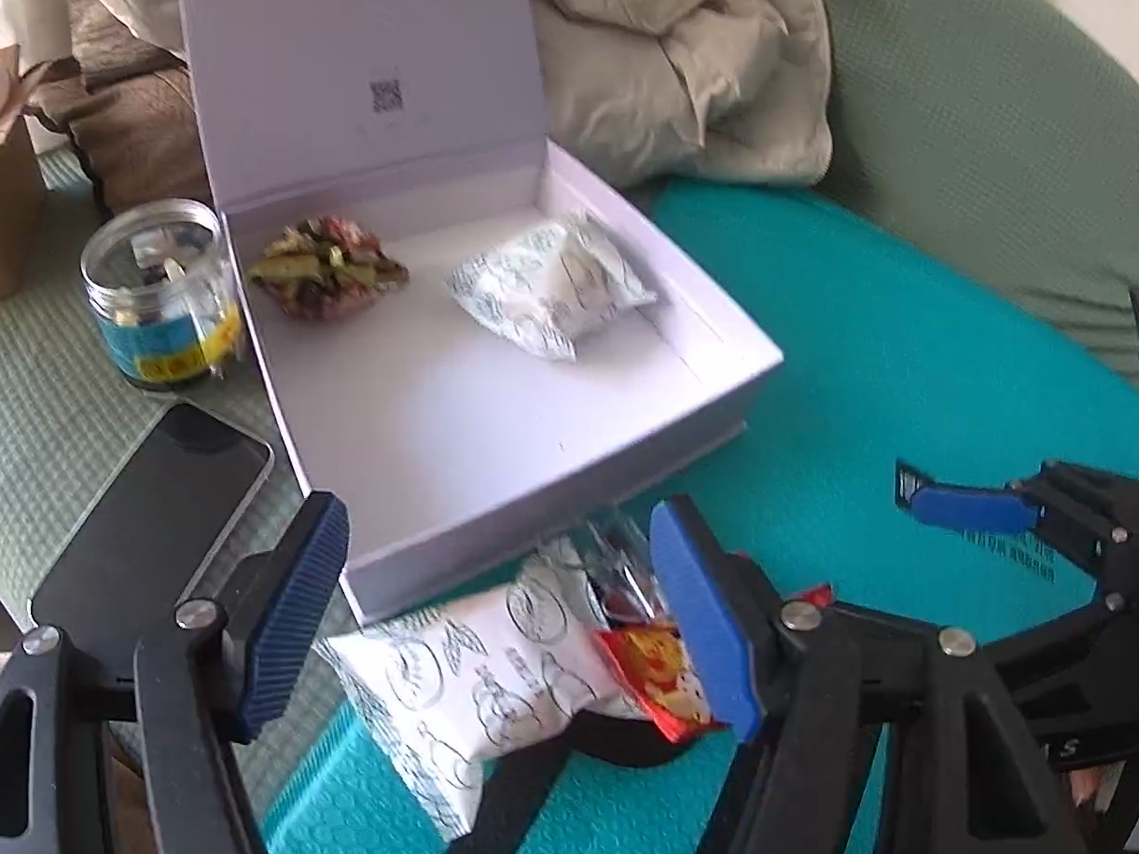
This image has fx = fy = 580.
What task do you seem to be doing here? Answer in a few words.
Putting snack packets into a box
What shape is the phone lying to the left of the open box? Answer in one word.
Rectangular
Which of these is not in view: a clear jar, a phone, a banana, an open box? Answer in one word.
Banana
Is the white printed pouch at pixel (551, 286) more than 20 cm in width?
nope
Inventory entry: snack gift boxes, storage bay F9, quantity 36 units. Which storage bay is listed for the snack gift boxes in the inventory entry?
The snack gift boxes are listed in storage bay F9.
Estimate depth: the phone at pixel (155, 519). Use centimeters.
That's 22.4 cm.
